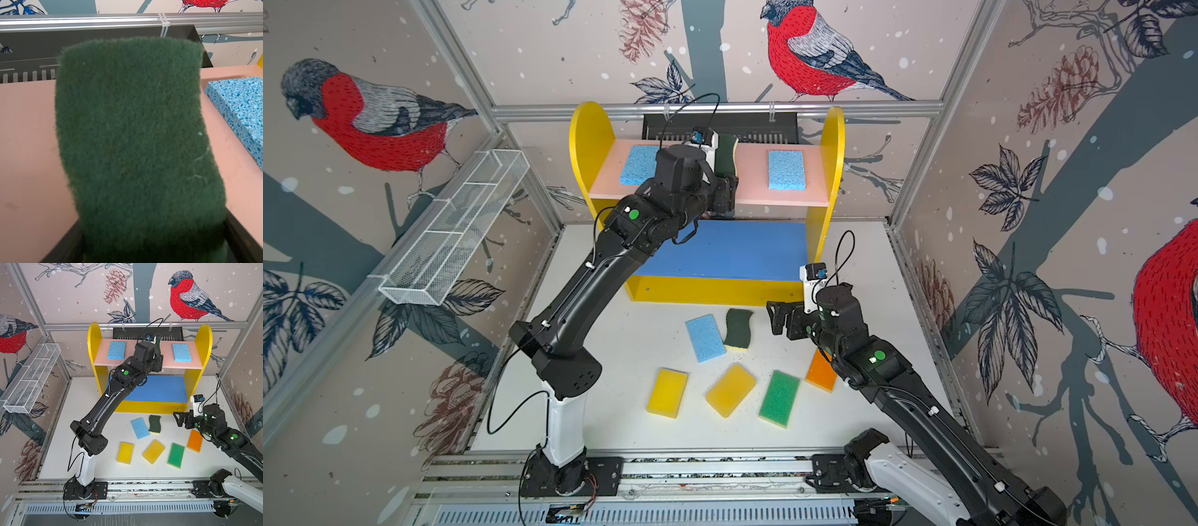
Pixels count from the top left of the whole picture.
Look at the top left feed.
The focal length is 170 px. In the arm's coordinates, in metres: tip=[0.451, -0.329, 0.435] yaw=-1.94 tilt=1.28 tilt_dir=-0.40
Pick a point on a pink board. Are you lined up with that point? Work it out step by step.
Pink board: at (4, 154)
Spot straight below the gripper: (153, 218)
Offset right in the picture: about -0.113 m
Offset up in the picture: about 0.037 m
Picture right, in the arm's axes = (cos(yaw), sin(yaw)) = (cos(-1.94), sin(-1.94)) = (-0.361, -0.933)
Picture up, in the arm's axes = (-sin(yaw), cos(yaw)) = (0.933, -0.361)
Move = offset right * picture right + offset up * picture up = -0.113 * (-0.361, -0.933) + 0.037 * (0.933, -0.361) = (0.075, 0.092) m
Goal = tip + move = (0.451, -0.329) + (0.075, 0.092) = (0.526, -0.237) m
Length of the move = sqrt(0.075^2 + 0.092^2) = 0.119 m
Lined up (within 0.02 m)? 0.119 >= 0.02, so no
